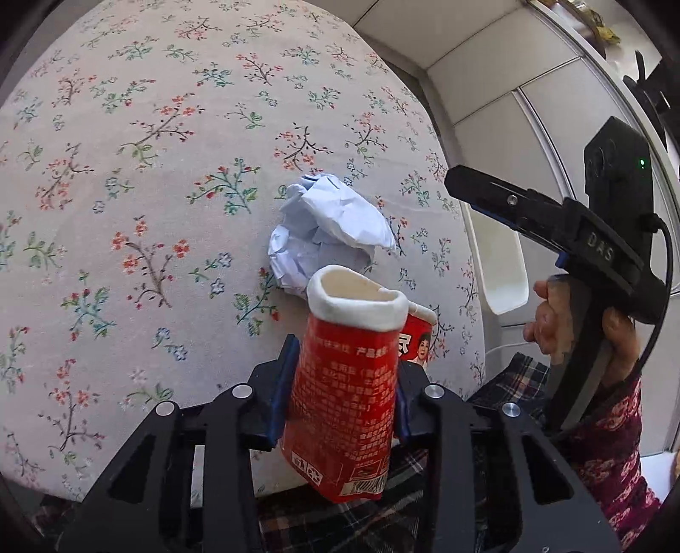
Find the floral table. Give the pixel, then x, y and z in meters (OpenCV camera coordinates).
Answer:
(128, 170), at (-0.144, -0.073, 0.123)

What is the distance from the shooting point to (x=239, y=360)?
148 millimetres

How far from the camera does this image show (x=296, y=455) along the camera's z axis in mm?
85

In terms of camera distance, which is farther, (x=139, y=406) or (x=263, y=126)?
(x=263, y=126)

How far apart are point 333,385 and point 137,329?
124 millimetres

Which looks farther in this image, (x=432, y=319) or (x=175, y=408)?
(x=432, y=319)

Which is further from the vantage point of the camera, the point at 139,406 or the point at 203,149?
the point at 203,149

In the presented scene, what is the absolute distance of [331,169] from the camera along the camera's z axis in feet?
0.703

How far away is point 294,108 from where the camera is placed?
0.678ft

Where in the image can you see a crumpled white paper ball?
(327, 234)

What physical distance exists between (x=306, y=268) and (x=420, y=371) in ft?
0.301

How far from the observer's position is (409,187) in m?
0.268

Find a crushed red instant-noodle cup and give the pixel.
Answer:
(344,391)

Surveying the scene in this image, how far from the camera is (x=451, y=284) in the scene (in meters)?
0.275

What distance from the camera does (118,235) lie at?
0.118 m

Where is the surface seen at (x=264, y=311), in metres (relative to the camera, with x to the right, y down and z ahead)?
(-0.048, 0.021, 0.163)

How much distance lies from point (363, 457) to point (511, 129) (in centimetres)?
92.0

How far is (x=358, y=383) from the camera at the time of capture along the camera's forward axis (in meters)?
0.070

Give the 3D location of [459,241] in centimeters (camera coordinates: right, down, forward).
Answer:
(14.7, -4.5, 29.8)

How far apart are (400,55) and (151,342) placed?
1.265m
